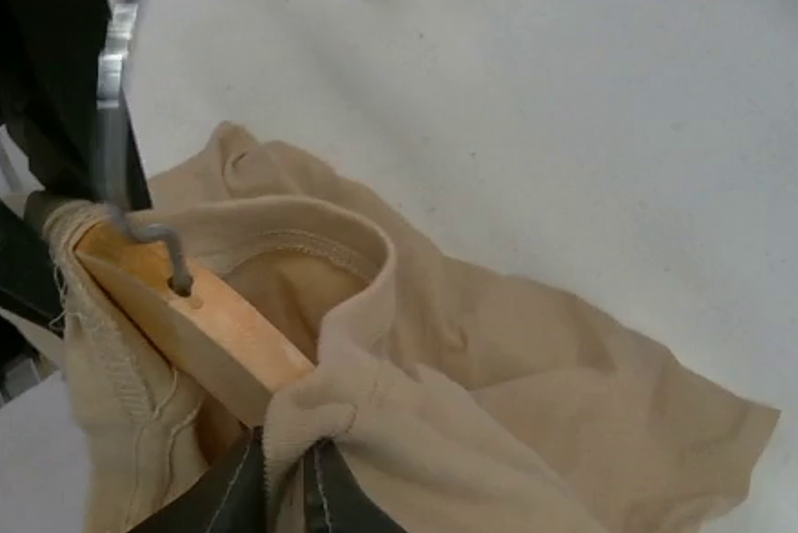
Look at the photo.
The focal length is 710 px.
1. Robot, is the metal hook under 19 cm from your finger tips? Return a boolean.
true
